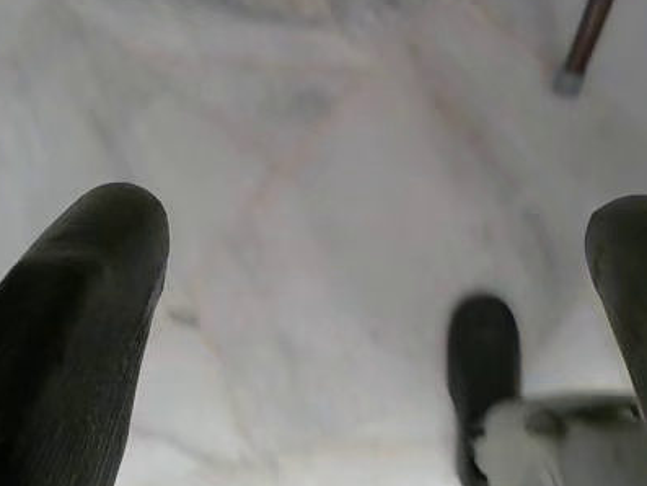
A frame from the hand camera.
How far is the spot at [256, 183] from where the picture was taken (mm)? 653 millimetres.
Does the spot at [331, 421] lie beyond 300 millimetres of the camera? Yes.
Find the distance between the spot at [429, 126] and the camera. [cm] 63.2 centimetres.
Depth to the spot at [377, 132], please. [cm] 63.8 centimetres.
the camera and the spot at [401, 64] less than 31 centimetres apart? No.
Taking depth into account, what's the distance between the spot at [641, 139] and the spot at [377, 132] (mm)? 249 millimetres.
